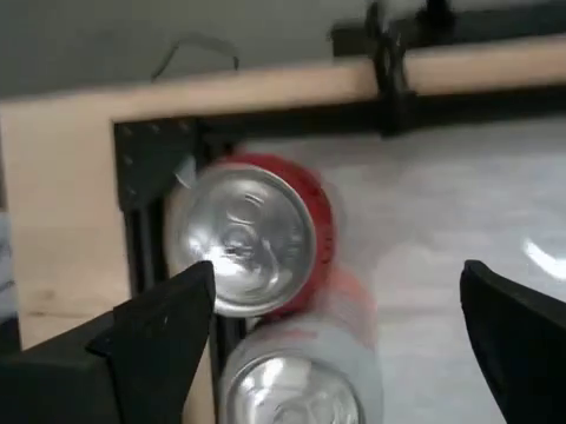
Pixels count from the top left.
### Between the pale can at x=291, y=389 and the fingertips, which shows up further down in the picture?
the pale can at x=291, y=389

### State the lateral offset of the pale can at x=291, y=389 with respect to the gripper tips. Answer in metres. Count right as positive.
-0.015

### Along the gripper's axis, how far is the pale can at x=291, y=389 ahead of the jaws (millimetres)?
16

